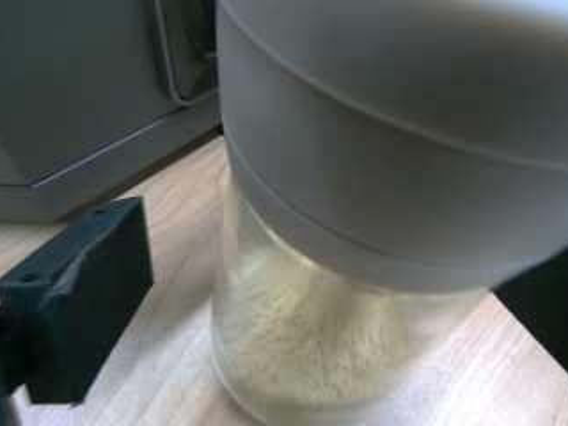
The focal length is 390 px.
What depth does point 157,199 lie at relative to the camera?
0.161 meters

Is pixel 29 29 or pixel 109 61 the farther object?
pixel 109 61

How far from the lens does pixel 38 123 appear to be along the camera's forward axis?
0.378 ft

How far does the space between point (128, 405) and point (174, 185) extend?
0.087 m

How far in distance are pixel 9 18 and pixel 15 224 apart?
0.079 meters

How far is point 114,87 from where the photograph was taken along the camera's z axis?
131mm

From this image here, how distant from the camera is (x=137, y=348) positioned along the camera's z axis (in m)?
0.123

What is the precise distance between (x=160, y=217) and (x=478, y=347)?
0.130 meters

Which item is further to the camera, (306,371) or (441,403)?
(441,403)

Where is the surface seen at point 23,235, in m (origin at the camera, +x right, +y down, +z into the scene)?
(-0.096, 0.008, 0.143)

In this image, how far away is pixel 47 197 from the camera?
129 mm

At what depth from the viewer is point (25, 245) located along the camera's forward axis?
140 millimetres

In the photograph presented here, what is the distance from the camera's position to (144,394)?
0.115 metres

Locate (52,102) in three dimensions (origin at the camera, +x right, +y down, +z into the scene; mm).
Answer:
(-70, -33, 116)

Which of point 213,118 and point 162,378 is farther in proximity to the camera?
point 213,118

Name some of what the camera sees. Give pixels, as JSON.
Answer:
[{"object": "jar", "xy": [355, 267]}]

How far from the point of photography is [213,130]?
191 mm

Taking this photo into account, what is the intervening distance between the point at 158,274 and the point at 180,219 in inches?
1.01
